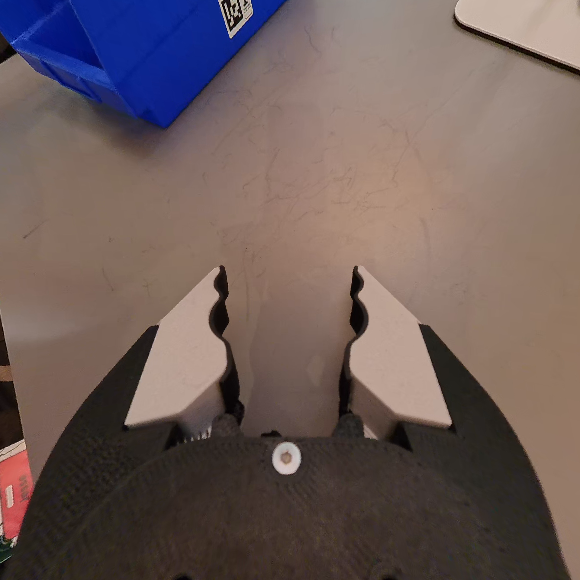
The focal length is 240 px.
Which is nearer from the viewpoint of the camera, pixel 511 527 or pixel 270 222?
pixel 511 527

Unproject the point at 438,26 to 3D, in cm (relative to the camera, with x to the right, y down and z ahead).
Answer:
(13.3, -23.6, 21.8)

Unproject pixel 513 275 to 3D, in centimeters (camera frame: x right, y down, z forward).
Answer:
(13.0, -0.9, 14.1)

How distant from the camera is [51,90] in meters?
0.318

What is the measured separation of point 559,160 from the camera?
6.20 inches

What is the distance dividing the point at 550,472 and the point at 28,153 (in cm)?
51.6

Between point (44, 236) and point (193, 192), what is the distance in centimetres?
15.3

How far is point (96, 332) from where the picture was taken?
7.28 inches

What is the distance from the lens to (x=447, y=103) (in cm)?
19.0

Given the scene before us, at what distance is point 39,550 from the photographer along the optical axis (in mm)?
41

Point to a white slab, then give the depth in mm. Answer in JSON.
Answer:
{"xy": [527, 28], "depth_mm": 192}

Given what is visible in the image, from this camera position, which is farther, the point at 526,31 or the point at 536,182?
the point at 526,31

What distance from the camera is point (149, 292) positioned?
0.188 meters

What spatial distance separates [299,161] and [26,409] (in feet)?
0.907

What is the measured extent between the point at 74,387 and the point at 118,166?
206 mm

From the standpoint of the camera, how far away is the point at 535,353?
127 mm

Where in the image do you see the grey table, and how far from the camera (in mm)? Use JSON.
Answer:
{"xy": [314, 172], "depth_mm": 194}

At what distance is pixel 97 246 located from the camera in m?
0.213
